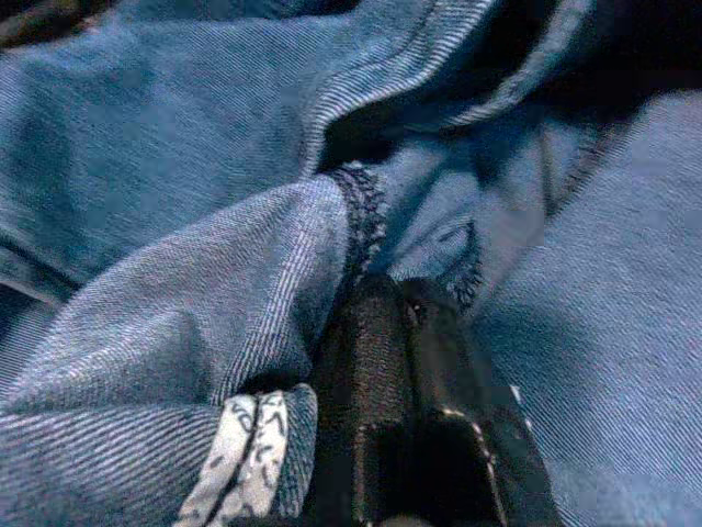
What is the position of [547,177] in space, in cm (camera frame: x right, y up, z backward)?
(4.9, 2.2, -11.4)

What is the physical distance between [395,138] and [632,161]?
0.060 meters

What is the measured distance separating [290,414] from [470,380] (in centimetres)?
2.5

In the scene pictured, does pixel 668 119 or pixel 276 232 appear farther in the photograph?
pixel 668 119

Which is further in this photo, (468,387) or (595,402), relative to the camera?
(595,402)

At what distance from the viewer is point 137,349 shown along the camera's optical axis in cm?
6.1

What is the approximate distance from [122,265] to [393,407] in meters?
0.054

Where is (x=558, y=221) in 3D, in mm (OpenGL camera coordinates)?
(50, 10, -110)

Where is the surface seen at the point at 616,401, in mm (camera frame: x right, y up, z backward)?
(52, -27, -87)

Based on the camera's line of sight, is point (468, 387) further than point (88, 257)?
No

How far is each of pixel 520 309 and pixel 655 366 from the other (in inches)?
1.10

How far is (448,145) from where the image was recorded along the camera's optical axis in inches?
3.99

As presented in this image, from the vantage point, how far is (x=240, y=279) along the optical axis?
0.075 m

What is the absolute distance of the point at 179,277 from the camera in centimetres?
7.7

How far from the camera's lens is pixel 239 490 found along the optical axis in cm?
5.6

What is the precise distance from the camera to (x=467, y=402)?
6.0cm

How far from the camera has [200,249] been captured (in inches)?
3.13

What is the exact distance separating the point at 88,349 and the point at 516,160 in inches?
4.03

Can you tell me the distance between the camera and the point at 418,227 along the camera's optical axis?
0.095 m

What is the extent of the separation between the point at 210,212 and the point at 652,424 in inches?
3.87

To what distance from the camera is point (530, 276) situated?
10.4 cm
